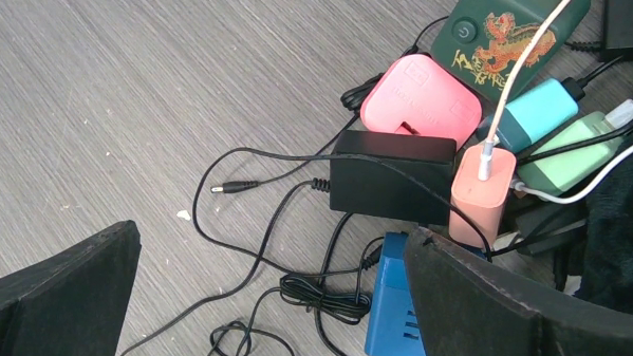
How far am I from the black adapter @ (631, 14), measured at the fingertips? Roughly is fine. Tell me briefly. The fingertips are 257 millimetres from the black adapter @ (631, 14).
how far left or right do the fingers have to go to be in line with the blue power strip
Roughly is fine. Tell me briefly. Close to 65 millimetres to the right.
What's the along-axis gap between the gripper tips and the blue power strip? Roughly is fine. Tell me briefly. The blue power strip is 7 millimetres ahead.
